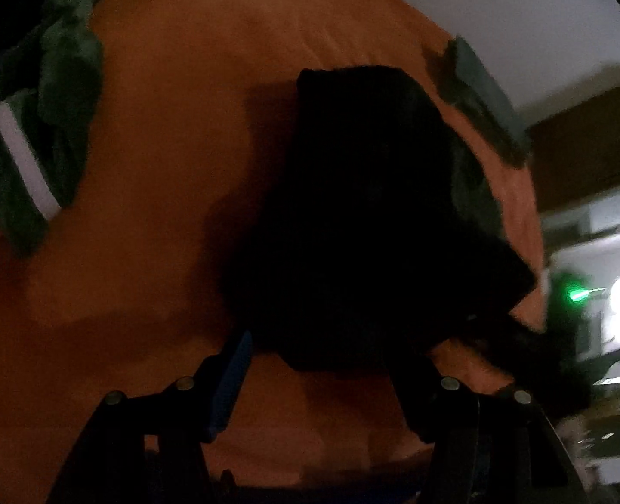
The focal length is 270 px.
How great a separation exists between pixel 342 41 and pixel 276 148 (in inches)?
10.17

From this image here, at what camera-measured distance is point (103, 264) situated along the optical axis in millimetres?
145

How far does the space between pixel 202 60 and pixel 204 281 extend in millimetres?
223

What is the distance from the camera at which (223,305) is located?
0.595ft

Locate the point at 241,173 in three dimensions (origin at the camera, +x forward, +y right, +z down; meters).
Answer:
(0.207, -0.056, -0.065)

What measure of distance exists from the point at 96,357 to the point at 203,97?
0.766ft

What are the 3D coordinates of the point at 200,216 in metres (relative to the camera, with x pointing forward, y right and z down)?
(0.186, -0.082, -0.027)

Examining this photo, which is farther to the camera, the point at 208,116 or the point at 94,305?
the point at 208,116

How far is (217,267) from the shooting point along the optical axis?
185 mm

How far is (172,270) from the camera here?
0.170 m

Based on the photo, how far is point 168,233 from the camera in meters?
0.172

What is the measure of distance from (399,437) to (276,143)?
32.0cm

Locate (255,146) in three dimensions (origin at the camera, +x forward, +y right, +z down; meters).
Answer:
(0.216, -0.048, -0.093)

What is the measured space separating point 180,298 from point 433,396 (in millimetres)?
165

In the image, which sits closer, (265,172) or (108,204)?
(108,204)

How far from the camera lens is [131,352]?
0.470ft

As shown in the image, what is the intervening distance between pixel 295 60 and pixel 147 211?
244 mm

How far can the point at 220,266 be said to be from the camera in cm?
18.6

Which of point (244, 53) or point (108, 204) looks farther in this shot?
point (244, 53)

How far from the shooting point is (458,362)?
0.281m

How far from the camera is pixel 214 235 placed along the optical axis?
0.617ft
